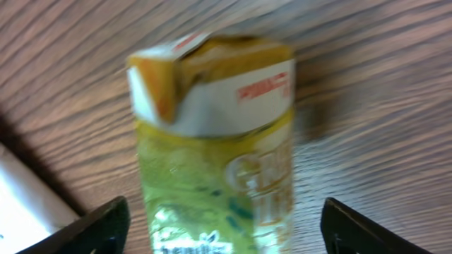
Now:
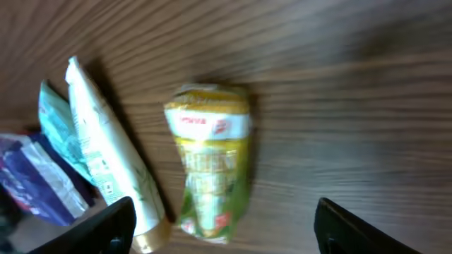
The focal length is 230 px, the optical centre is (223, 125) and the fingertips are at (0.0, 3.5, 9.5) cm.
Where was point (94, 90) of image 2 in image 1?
out of view
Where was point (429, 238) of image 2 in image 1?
out of view
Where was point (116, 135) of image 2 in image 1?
[18, 185]
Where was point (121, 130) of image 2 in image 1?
[26, 173]
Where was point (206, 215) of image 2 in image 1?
out of view
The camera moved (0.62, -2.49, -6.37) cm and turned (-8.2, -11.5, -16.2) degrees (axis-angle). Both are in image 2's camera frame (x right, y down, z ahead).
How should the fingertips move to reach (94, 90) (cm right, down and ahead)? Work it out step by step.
In image 1: out of view, so can't triangulate
Estimated depth ≈ 21.8 cm
Right of the camera = (x - centre x) * depth / focal length = (94 - 223) * 21.8 / 230 = -12.2 cm
Down from the camera = (y - centre y) * depth / focal length = (90 - 125) * 21.8 / 230 = -3.3 cm
From the fingertips = (right, down, depth) - fingertips = (-12.2, -3.3, 21.8) - (0.0, 3.5, 9.5) = (-12.2, -6.8, 12.3) cm
Between the fingers? no
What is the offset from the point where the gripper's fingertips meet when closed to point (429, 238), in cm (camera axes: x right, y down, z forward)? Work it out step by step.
In image 1: out of view, so can't triangulate
Estimated depth ≈ 15.4 cm
Right of the camera ≈ 13.9 cm
Down from the camera ≈ 7.7 cm
From the fingertips = (right, down, depth) - fingertips = (13.9, 7.7, 15.4) - (0.0, 3.5, 9.5) = (13.9, 4.2, 5.9) cm
Between the fingers? no
